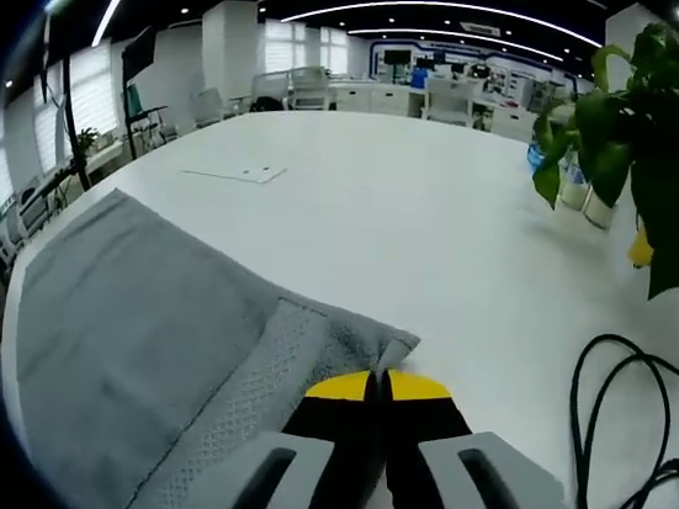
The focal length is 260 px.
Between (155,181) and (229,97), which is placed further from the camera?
(229,97)

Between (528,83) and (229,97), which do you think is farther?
(229,97)

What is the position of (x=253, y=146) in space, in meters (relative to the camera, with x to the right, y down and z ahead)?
(-0.203, -0.246, 0.539)

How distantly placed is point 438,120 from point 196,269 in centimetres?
256.6

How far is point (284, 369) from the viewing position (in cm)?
13.0

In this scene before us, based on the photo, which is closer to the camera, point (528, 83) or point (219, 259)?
point (219, 259)

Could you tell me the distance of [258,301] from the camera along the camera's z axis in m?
0.18

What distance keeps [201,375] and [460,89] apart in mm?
2716

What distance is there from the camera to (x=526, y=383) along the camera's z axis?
0.12m

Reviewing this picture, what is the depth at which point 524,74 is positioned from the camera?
385.8cm

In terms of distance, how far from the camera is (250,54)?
11.121 feet

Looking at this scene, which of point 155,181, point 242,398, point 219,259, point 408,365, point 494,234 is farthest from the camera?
point 155,181

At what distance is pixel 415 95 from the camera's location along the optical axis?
2212 millimetres

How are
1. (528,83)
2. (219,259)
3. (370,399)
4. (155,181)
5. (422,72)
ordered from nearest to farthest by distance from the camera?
(370,399), (219,259), (155,181), (528,83), (422,72)

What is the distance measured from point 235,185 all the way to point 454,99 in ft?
8.06

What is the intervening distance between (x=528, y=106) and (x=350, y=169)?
3.04m

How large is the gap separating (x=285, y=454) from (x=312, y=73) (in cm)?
316.5

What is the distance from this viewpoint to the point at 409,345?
0.446 ft

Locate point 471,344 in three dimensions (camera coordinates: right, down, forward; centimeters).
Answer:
(8.6, 6.1, 15.0)

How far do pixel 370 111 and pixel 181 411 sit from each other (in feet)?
9.35

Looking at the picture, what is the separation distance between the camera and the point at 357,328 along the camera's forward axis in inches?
5.69

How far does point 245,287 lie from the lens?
19.1cm

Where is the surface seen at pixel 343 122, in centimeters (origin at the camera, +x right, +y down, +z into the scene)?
(0.3, -38.1, 68.6)
